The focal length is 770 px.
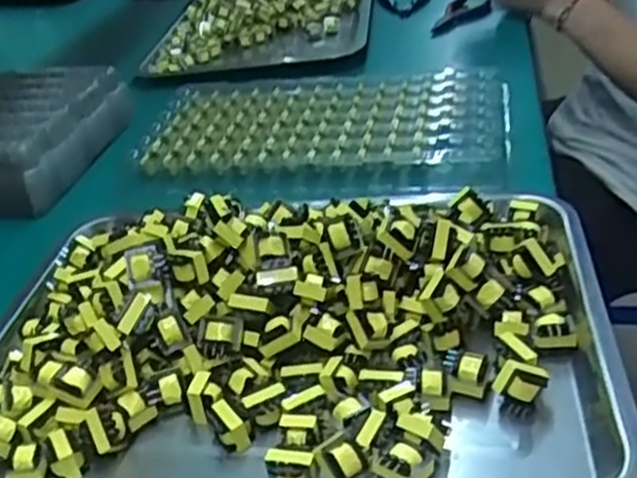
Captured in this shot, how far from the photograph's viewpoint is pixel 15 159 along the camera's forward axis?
66.9 cm

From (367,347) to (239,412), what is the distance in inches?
3.26

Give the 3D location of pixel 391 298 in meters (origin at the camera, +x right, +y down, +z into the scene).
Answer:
(0.045, 0.037, 0.473)

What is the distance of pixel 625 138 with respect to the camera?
1.01 m

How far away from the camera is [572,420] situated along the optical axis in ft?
1.37

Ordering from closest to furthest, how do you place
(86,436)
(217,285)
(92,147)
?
(86,436) < (217,285) < (92,147)

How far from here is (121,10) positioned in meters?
1.38

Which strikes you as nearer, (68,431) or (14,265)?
(68,431)

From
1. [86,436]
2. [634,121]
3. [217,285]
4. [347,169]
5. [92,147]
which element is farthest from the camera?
[634,121]

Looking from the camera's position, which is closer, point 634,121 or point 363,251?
point 363,251

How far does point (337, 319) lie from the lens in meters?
0.46

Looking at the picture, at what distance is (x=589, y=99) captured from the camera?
1.04m

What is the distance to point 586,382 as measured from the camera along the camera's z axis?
45.2 cm

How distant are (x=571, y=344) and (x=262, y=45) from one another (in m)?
0.71

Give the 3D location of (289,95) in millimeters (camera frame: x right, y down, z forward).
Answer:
(-31, -153, 819)

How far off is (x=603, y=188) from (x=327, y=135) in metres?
0.47

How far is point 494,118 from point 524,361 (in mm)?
323

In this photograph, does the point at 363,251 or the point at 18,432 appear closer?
the point at 18,432

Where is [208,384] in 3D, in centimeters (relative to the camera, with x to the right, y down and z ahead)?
(-6.4, 8.5, 44.9)

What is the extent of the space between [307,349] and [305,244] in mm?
72

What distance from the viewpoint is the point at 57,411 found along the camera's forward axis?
0.43 m

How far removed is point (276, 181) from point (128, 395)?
0.29 meters

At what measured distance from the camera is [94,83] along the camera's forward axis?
78.3cm
